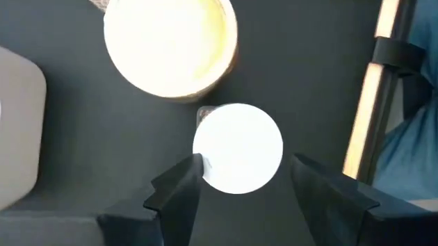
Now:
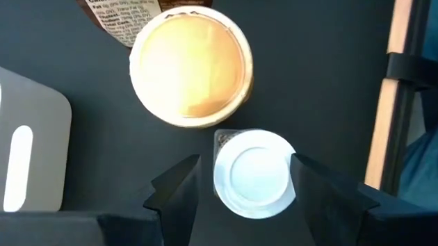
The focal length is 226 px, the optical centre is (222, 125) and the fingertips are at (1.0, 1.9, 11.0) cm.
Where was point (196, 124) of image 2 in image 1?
[178, 95]
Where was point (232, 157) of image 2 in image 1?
[215, 134]
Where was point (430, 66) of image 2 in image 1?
[415, 53]
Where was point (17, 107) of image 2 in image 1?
out of view
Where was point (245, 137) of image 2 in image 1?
[228, 111]
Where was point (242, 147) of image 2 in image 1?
[223, 119]
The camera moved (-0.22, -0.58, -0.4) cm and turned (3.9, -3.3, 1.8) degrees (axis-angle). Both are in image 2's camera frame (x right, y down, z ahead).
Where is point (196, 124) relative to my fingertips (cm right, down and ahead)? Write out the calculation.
Match in image 1: (178, 95)
Lens distortion: small
With the camera's turn undone = (178, 95) rotated by (-3.9, 3.3, -1.8) degrees = (191, 112)
Shift in y = 112 - 124 = -12 px
Pixels from centre = 112 - 125 = -13 px
Depth = (focal length * move down - pixels from centre * move ahead) / shift = (226 * (-0.58) - (-13) * (-0.4)) / (-12) = (-131.08 - 5.2) / (-12) = -136.28 / (-12) = 11.4 cm
Right of the camera = (x - centre x) * depth / focal length = (196 - 222) * 11.4 / 226 = -1.3 cm
Down from the camera = (y - centre y) * depth / focal length = (124 - 125) * 11.4 / 226 = -0.1 cm
From the fingertips = (right, down, depth) - fingertips = (-1.3, -0.1, 11.4) - (1.0, 1.9, 11.0) = (-2.3, -2.0, 0.4) cm
Between the fingers? maybe
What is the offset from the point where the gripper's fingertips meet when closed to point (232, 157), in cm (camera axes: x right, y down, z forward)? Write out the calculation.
Match in image 1: (215, 134)
Lens distortion: small
With the camera's turn undone = (215, 134) rotated by (-3.9, 3.3, -1.8) degrees = (229, 149)
Shift in y = 149 - 157 = -8 px, too small to triangulate
Depth by eye ≈ 11.0 cm
Right of the camera = (x - centre x) * depth / focal length = (232 - 222) * 11.0 / 226 = 0.5 cm
Down from the camera = (y - centre y) * depth / focal length = (157 - 125) * 11.0 / 226 = 1.6 cm
From the fingertips = (right, down, depth) - fingertips = (0.5, 1.6, 11.0) - (1.0, 1.9, 11.0) = (-0.5, -0.3, 0.0) cm
Between the fingers? yes
